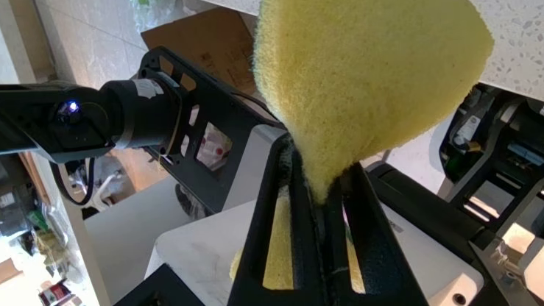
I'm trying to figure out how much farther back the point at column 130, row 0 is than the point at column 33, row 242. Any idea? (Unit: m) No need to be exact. About 0.5 m.
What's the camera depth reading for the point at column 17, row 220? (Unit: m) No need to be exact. About 1.5 m.
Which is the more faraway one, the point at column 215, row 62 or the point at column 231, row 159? The point at column 215, row 62.
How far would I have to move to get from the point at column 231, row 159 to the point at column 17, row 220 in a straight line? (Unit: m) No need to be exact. About 1.2 m.
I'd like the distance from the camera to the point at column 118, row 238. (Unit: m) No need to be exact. About 2.0 m.
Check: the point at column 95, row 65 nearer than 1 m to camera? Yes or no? No.
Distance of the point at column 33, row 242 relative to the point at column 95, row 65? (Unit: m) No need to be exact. About 1.4 m.
